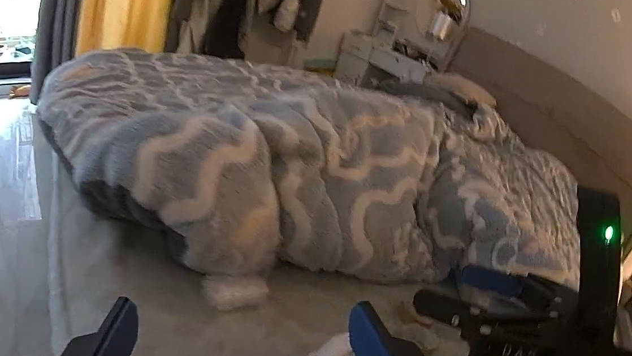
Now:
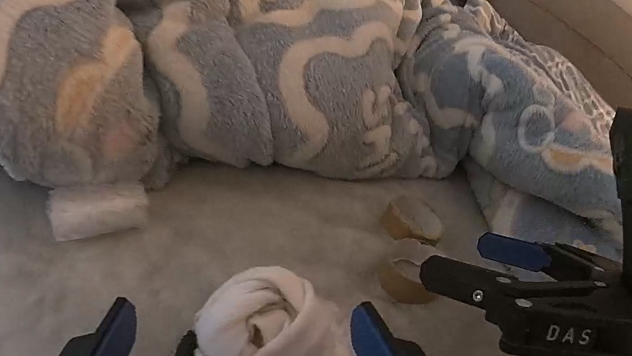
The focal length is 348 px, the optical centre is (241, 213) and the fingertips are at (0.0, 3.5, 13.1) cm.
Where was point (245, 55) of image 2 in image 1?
[331, 203]
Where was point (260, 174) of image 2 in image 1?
[324, 277]
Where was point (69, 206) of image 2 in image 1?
[225, 289]
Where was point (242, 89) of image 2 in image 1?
[331, 228]
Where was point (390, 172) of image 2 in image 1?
[404, 278]
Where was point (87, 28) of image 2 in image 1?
[260, 183]
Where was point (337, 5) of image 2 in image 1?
[386, 164]
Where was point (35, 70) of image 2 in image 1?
[232, 207]
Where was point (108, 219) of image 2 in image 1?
[247, 299]
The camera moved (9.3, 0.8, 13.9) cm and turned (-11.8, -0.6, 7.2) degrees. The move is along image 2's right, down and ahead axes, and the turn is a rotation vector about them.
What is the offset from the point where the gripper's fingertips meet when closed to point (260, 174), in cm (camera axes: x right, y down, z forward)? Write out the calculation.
Same point in image 1: (324, 277)
Lens distortion: small
Without the rotation = (324, 277) rotated by (11.8, 0.6, -7.2) degrees = (330, 194)
Disparity in x = 330 − 260 = 70 px
Pixels from centre = 330 − 241 = 89 px
Depth = (focal length × move right − pixels from centre × move ahead) ÷ disparity = (348 × 9.3 − 89 × 13.9) ÷ 70 = (3236.4 − 1237.1) ÷ 70 = 1999.3 ÷ 70 = 28.6 cm
Right of the camera = (x − centre x) × depth ÷ focal length = (260 − 241) × 28.6 ÷ 348 = 1.6 cm
Down from the camera = (y − centre y) × depth ÷ focal length = (174 − 213) × 28.6 ÷ 348 = -3.2 cm
Offset = (right, down, depth) − fingertips = (1.6, -3.2, 28.6) − (0.0, 3.5, 13.1) = (1.6, -6.7, 15.5) cm
Would closing now pinch that exact spot? no
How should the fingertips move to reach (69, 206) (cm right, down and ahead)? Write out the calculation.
Same point in image 1: (225, 289)
Lens distortion: too large to triangulate
Depth ≈ 18.5 cm
Right of the camera ≈ -10.0 cm
Down from the camera ≈ -0.4 cm
Offset = (right, down, depth) − fingertips = (-10.0, -0.4, 18.5) − (0.0, 3.5, 13.1) = (-10.0, -3.9, 5.4) cm
Would closing now pinch that exact spot? no
